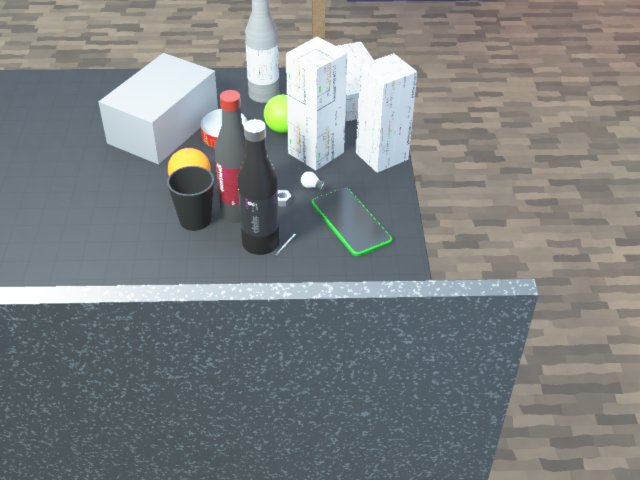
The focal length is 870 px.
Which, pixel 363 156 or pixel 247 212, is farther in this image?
pixel 363 156

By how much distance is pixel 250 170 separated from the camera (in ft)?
4.19

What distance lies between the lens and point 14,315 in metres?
0.79

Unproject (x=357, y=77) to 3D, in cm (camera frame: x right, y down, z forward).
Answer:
(7.1, -30.6, 164.2)

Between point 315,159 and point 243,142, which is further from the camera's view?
point 315,159

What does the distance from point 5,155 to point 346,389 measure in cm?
94.3

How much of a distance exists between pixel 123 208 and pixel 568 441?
121.0 centimetres

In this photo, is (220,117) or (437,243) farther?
(437,243)

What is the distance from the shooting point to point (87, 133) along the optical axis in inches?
63.28

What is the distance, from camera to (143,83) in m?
1.56

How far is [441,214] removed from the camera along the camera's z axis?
8.589 feet

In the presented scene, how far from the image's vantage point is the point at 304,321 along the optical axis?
31.98 inches

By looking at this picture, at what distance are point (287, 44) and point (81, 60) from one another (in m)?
0.76

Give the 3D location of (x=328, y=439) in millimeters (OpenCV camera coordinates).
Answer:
(9, 218, 950)

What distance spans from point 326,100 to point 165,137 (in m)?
0.30

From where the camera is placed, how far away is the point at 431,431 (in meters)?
0.95

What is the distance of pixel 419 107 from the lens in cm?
301.2
